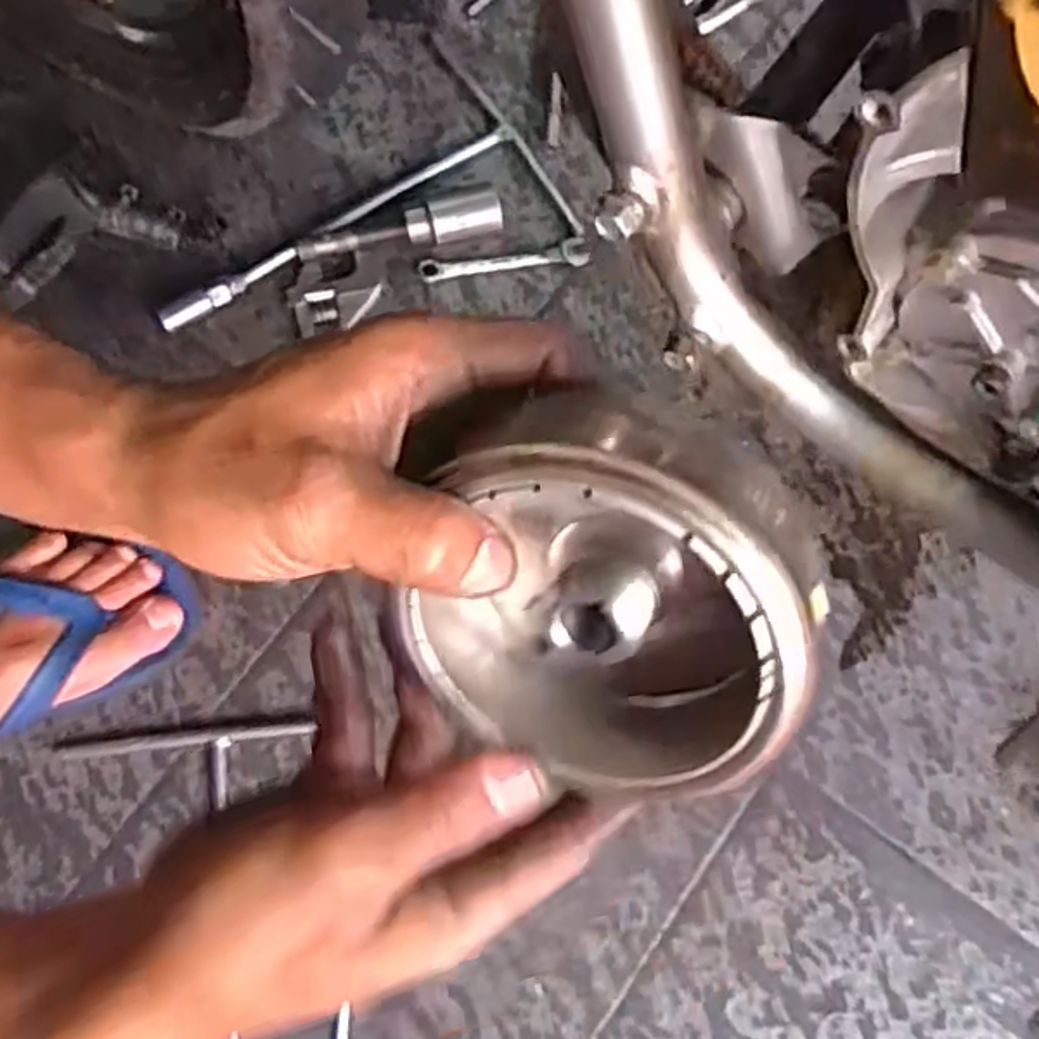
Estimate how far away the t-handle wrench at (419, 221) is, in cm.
69.0
